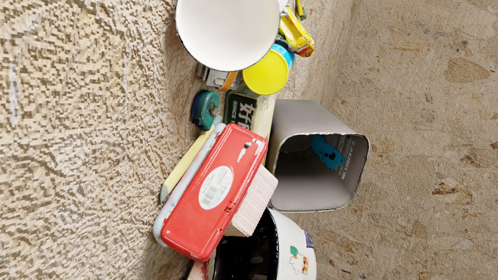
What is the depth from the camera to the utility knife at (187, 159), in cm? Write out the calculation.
Opposite edges: (220, 115), (159, 200)
Physical span parallel to the image plane: about 15.7 cm
Span in the image = sqrt((220 - 159)^2 + (200 - 115)^2) = 105 px
Focal length: about 360 px
Depth = focal length * physical span / span in the image = 360 * 15.7 / 105 = 53.8 cm
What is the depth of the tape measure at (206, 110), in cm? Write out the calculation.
Opposite edges: (213, 91), (200, 129)
Physical span parallel to the image plane: about 5.9 cm
Span in the image = sqrt((213 - 200)^2 + (129 - 91)^2) = 40 px
Depth = focal length * physical span / span in the image = 360 * 5.9 / 40 = 53.1 cm
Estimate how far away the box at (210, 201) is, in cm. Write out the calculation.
Opposite edges: (246, 128), (175, 250)
Physical span parallel to the image plane: about 21.0 cm
Span in the image = sqrt((246 - 175)^2 + (250 - 128)^2) = 141 px
Depth = focal length * physical span / span in the image = 360 * 21.0 / 141 = 53.6 cm
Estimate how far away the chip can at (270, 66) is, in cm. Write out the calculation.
Opposite edges: (251, 90), (293, 52)
Physical span parallel to the image plane: about 10.0 cm
Span in the image = sqrt((293 - 251)^2 + (90 - 52)^2) = 57 px
Depth = focal length * physical span / span in the image = 360 * 10.0 / 57 = 63.2 cm
